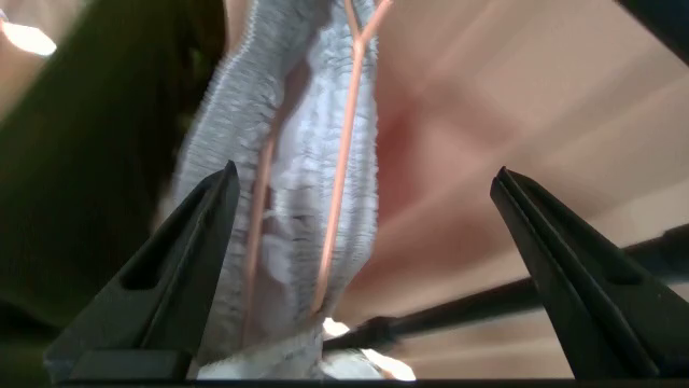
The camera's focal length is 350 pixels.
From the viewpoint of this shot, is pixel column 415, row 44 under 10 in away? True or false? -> False.
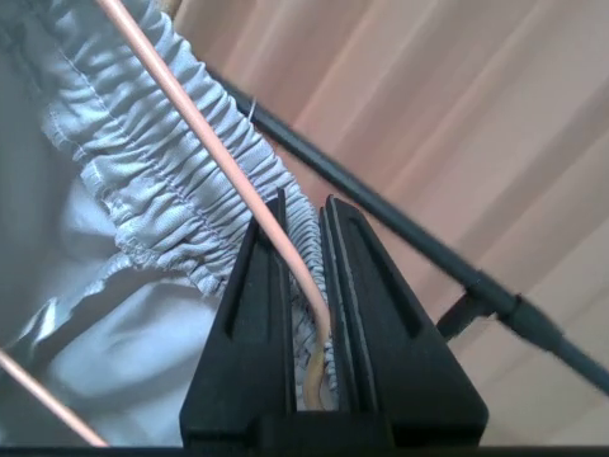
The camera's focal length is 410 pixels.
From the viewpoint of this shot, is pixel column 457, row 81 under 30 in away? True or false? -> True.
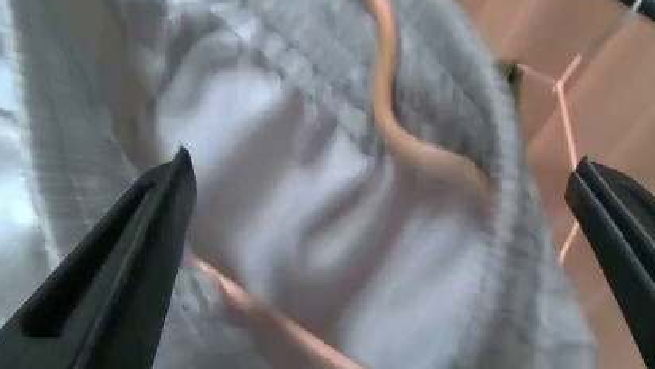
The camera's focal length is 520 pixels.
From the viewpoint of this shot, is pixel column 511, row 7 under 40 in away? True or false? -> True.
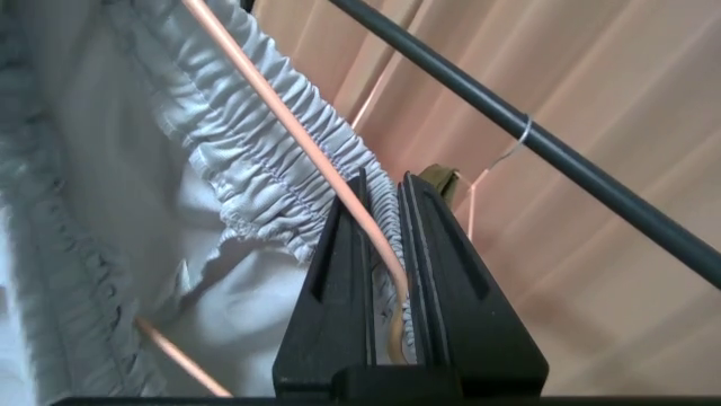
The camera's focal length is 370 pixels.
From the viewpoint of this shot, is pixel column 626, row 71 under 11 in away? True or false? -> False.
